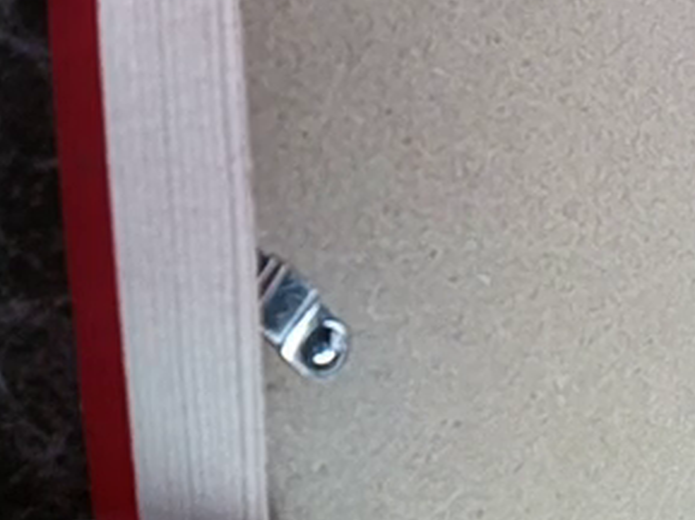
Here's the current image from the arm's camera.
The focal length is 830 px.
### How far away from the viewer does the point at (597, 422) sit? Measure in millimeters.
135 millimeters

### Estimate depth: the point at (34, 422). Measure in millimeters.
94 millimeters

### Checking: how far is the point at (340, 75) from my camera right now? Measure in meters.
0.099 meters

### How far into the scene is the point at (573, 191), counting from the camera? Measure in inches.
4.8 inches

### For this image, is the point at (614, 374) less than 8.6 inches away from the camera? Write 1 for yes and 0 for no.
1

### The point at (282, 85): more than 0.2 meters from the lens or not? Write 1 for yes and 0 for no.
0

